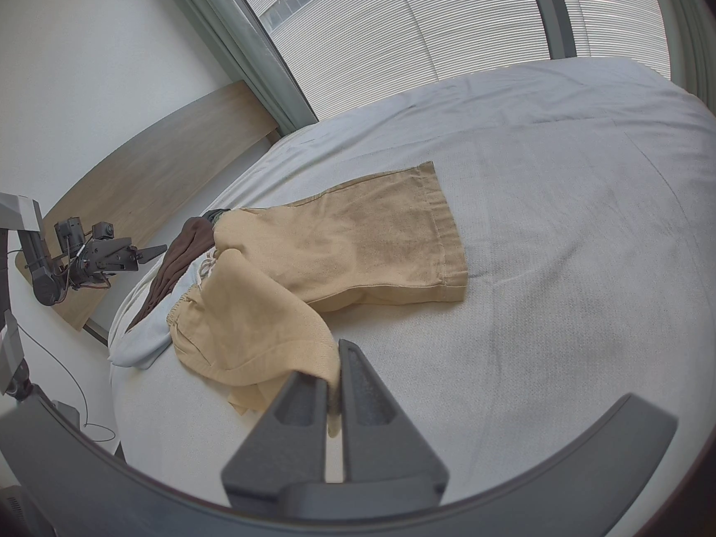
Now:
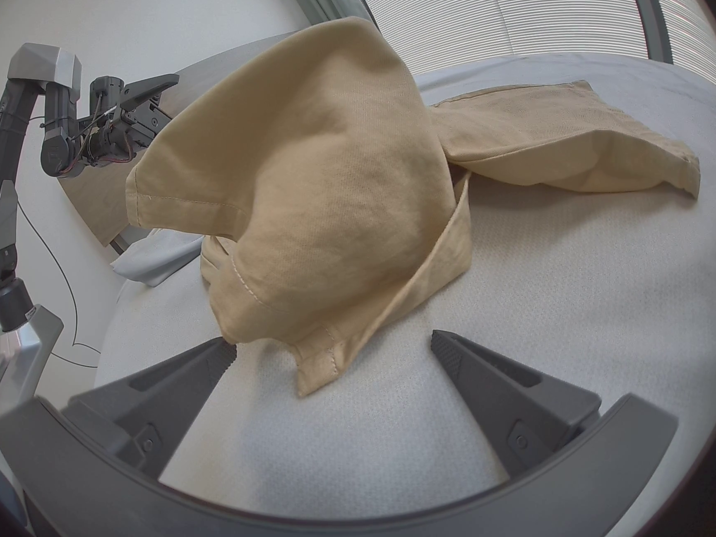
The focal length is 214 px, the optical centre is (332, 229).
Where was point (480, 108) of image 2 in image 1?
[335, 218]
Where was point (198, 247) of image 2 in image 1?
[170, 338]
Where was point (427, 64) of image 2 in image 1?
[338, 107]
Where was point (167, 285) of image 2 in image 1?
[156, 367]
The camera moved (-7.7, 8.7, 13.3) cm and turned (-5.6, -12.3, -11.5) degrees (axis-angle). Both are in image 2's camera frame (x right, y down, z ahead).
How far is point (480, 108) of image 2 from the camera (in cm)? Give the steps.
Same point in image 1: (335, 218)
Lens distortion: too large to triangulate
Depth by eye ~ 17.8 cm
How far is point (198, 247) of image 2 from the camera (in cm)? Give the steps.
Same point in image 1: (170, 338)
Lens distortion: too large to triangulate
Depth by eye ~ 26.2 cm
